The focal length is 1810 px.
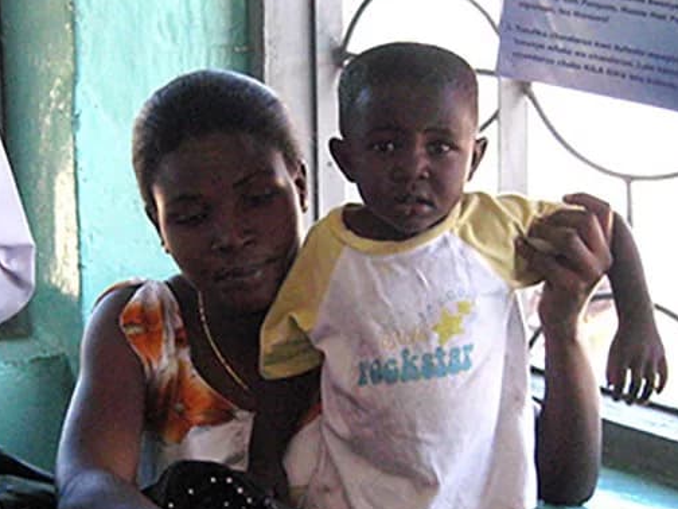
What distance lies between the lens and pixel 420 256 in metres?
2.12

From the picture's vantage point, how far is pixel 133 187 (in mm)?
3232

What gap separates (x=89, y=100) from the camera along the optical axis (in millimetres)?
3132

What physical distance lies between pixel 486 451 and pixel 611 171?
0.74 m

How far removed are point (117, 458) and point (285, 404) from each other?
216 millimetres

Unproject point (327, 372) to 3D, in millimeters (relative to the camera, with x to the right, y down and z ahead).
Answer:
(-14, 139, 2147)

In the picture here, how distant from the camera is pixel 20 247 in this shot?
221 centimetres

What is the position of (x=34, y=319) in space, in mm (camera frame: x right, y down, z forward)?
(-569, 122, 3370)

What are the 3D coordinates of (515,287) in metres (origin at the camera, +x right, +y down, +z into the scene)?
(0.21, 0.04, 2.17)

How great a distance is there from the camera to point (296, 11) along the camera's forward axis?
3.25m

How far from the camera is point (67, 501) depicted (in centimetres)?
207

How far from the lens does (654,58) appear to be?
8.25 feet

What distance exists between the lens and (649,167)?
8.85 feet

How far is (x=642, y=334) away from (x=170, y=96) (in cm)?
66

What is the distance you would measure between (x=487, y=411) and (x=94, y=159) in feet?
4.08

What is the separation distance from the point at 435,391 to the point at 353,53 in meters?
1.25

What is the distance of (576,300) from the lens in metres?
2.14

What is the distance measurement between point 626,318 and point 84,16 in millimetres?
1292
